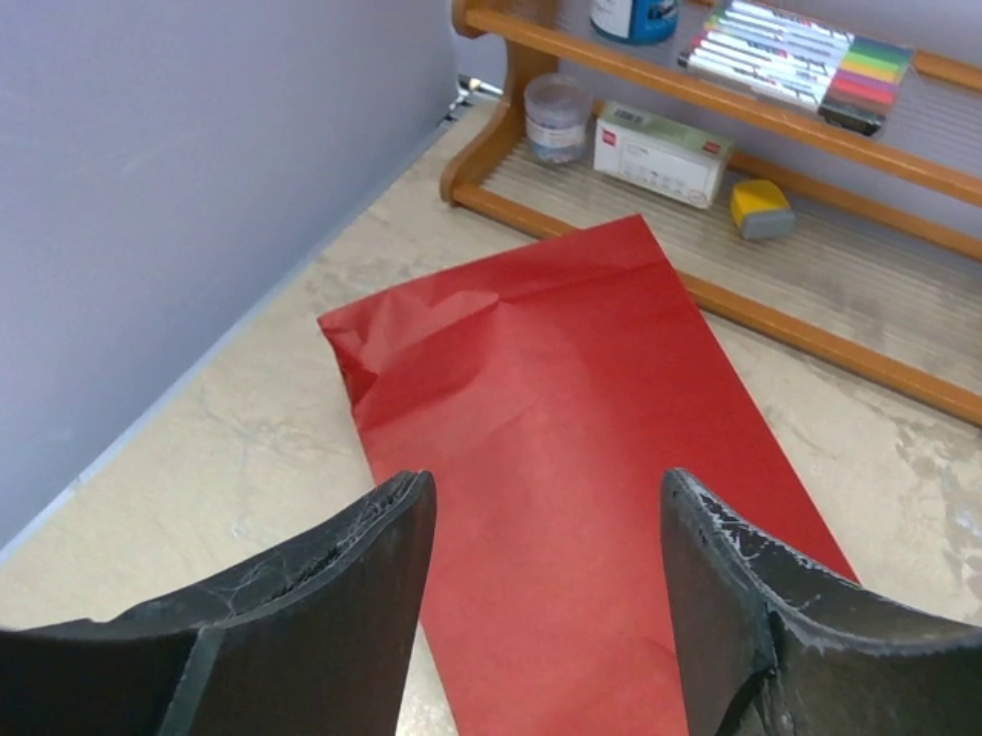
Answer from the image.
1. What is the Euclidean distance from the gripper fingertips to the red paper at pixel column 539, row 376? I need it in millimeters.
~248 millimeters
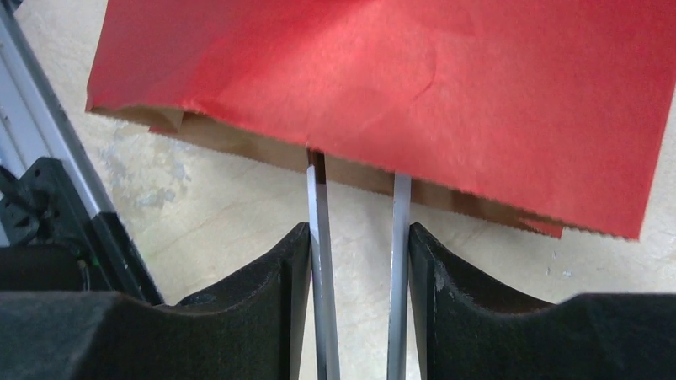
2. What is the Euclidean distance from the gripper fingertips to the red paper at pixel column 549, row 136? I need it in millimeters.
~80 millimeters
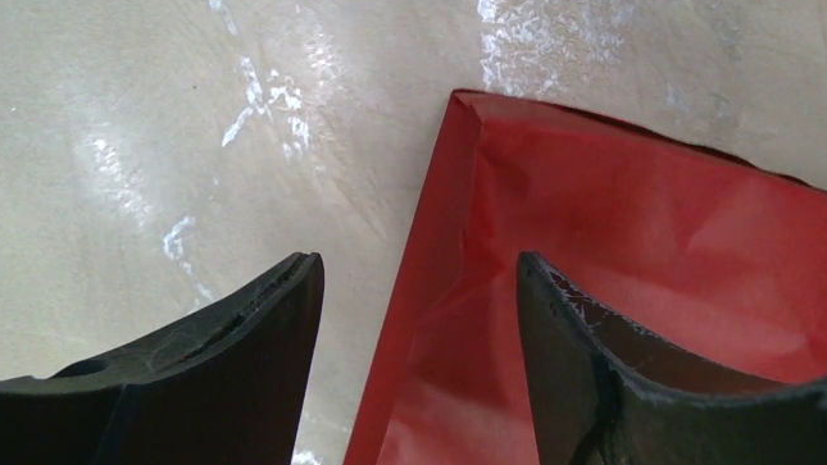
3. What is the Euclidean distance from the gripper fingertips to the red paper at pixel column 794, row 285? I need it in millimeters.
~112 millimeters
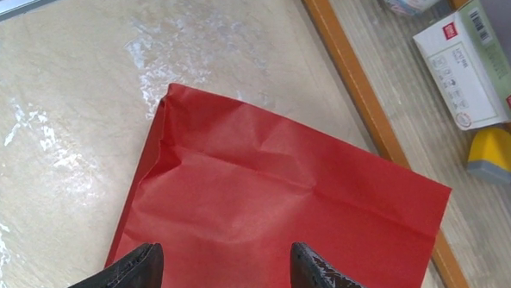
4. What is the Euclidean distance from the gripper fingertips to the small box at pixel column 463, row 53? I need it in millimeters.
~317 millimeters
